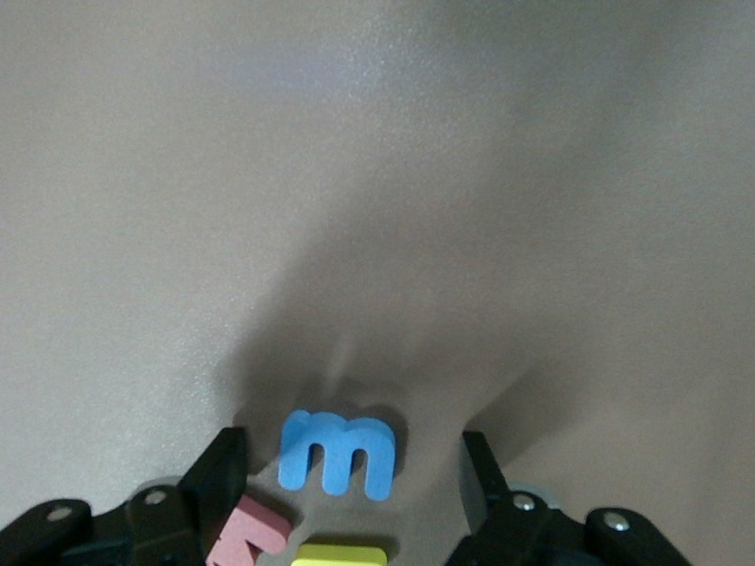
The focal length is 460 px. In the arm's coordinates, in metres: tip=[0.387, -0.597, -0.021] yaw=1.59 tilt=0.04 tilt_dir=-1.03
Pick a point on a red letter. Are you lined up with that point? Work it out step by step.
Red letter: pixel (250, 531)
Going straight down, the gripper lands at: (352, 460)
Offset right in the picture ≈ -0.031 m
Offset up in the picture ≈ -0.013 m
Picture right, in the arm's axes = (cos(yaw), sin(yaw)) = (cos(1.59), sin(1.59)) = (-0.019, 1.000)
Picture up, in the arm's axes = (-sin(yaw), cos(yaw)) = (-1.000, -0.019)
Move = offset right × picture right + offset up × picture up = -0.031 × (-0.019, 1.000) + (-0.013) × (-1.000, -0.019) = (0.014, -0.031) m
Goal = tip + move = (0.387, -0.597) + (0.014, -0.031) = (0.401, -0.628) m
Distance to move = √(0.014² + (-0.031)²) = 0.034 m
Lined up (within 0.02 m)? 0.034 ≥ 0.02, so no
